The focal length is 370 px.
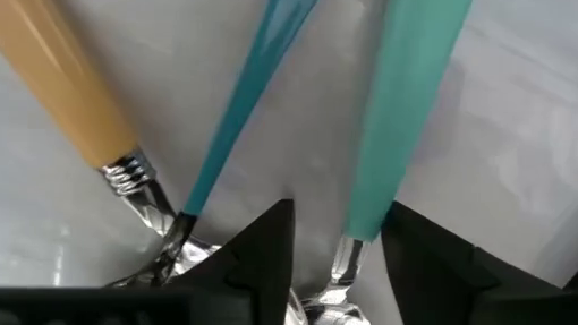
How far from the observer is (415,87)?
0.081m

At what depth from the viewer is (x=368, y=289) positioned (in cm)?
11.1

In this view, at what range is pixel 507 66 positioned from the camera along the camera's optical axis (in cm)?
9.3

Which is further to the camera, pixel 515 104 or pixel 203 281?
pixel 515 104

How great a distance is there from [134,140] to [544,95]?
4.22 inches

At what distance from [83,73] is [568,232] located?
0.143 metres

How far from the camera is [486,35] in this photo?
8.9 cm

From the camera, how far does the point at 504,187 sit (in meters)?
0.106

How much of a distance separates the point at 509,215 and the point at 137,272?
0.365 feet

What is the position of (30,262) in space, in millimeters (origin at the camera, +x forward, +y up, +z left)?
(104, -27, 71)

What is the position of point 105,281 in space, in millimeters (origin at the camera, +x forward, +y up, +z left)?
(108, -34, 52)

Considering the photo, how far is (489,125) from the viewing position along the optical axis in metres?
0.098

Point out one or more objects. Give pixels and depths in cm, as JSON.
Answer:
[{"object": "orange-handled spoon", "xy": [44, 50], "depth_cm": 7.7}, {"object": "thin blue-handled spoon", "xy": [260, 73], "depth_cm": 8.6}, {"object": "teal-handled spoon", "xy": [413, 73], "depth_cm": 7.9}]

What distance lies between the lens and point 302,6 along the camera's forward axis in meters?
0.079

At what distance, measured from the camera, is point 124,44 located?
8.4 cm

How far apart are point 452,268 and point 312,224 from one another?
46 millimetres

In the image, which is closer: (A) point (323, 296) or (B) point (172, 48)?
(B) point (172, 48)

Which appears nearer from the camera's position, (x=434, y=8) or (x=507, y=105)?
(x=434, y=8)
